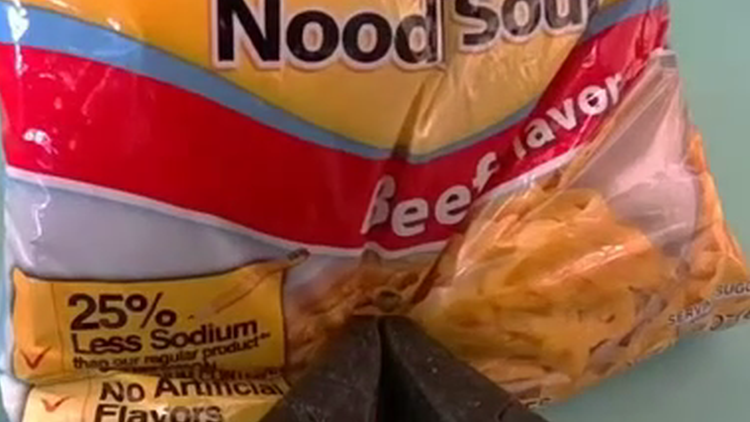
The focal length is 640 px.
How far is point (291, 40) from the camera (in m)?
0.079
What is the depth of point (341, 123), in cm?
8.3
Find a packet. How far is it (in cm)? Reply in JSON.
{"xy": [335, 62], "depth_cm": 8.1}
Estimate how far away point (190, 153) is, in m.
0.081
